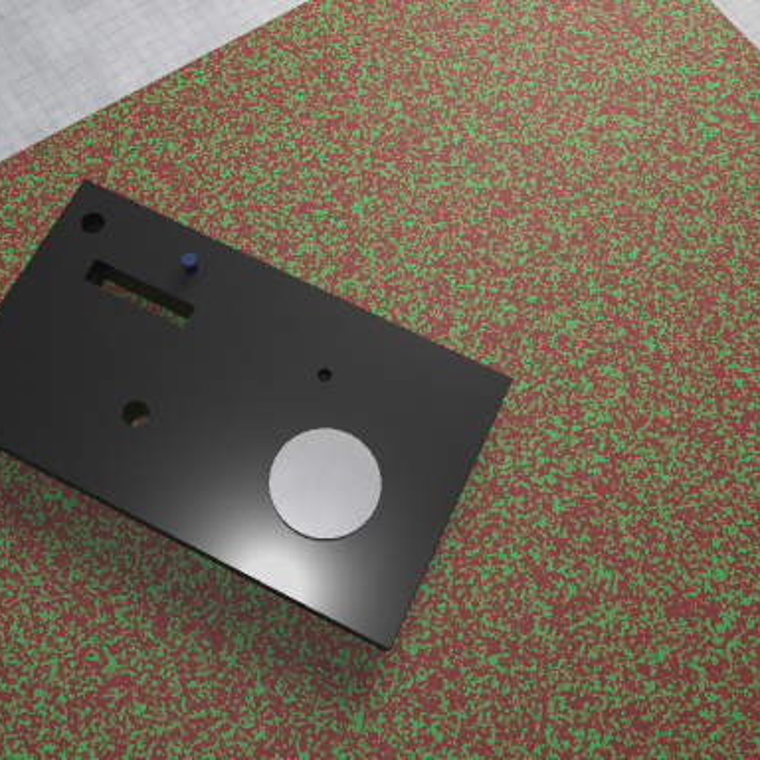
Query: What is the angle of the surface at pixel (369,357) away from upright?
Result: 90°
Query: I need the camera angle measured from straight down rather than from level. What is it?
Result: 19°
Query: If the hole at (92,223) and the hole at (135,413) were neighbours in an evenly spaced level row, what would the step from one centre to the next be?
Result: 8.9 cm
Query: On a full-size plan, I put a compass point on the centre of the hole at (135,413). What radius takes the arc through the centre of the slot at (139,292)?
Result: 5.3 cm
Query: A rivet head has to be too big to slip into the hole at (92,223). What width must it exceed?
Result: 1.0 cm
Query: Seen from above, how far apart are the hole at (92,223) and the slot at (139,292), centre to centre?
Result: 3.9 cm
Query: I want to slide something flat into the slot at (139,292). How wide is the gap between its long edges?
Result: 1.1 cm
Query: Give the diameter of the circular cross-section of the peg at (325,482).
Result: 4.3 cm
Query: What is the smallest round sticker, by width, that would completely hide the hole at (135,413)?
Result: 1.1 cm
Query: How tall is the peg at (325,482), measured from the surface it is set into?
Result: 0.8 cm
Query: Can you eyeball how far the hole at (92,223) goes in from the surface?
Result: 1.0 cm
